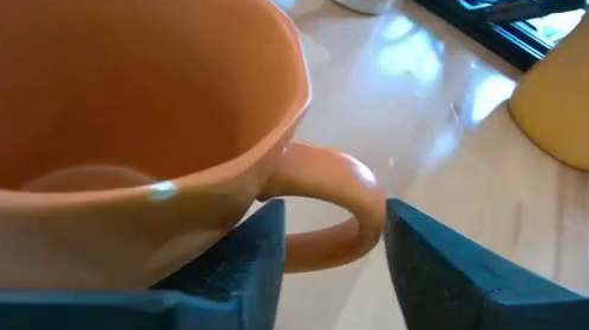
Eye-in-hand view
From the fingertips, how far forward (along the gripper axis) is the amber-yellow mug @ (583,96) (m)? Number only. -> 0.183
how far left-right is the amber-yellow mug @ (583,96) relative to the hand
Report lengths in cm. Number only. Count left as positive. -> -20.3
